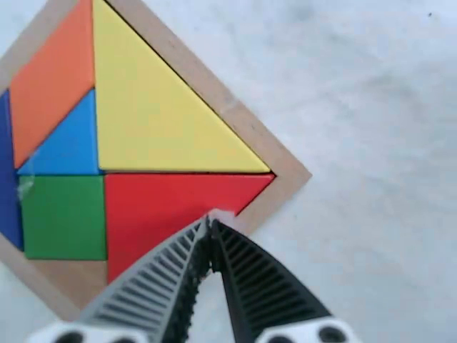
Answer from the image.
Question: Moving the green square away from the photo's centre by pushing: which side is the pusher on, left or right?
Answer: right

Question: To keep a napkin apart from the green square, which side of the photo, right or left, should it be placed on?
Answer: right

Question: Would shifting the blue triangle @ (67, 153) to the left, in the camera's view, reduce its clearance from the red triangle @ (150, 206)?
Answer: no

Question: If you cut the photo vertically between the blue triangle @ (67, 153) and the large yellow triangle @ (156, 126), would the large yellow triangle @ (156, 126) be on the left-hand piece?
Answer: no

Question: Would a gripper entering from the left border of the photo reach the large yellow triangle @ (156, 126) sooner than one entering from the right border?
Answer: yes

Question: Is the pixel column number of the red triangle @ (150, 206) higher than that of the image's centre column?
Answer: no

